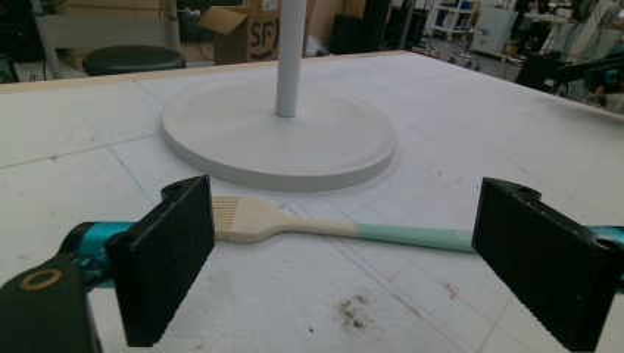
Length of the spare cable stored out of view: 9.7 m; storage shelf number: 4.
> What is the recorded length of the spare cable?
9.7 m
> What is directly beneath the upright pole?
A round, pale base
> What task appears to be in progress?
The gripper appears to be positioned to pick up a brush.
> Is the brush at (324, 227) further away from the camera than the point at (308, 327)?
yes
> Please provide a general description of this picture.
Two black gripper jaws are open on either side of a brush with a cream and mint-green handle, which lies on a marked white surface in front of a pale round base with a pole, with a cluttered room in the background.
